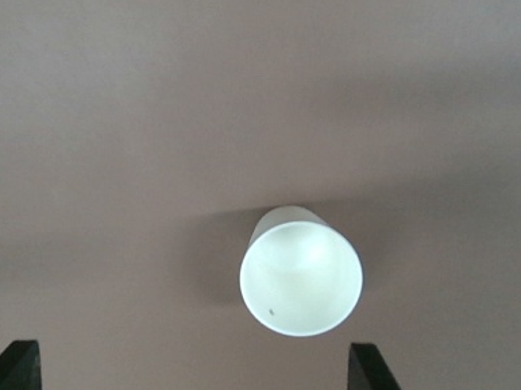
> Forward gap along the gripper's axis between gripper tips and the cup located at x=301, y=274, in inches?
9.6
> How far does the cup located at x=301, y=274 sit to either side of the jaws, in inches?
right: 2.7
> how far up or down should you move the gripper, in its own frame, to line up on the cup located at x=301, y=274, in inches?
down: 1.5
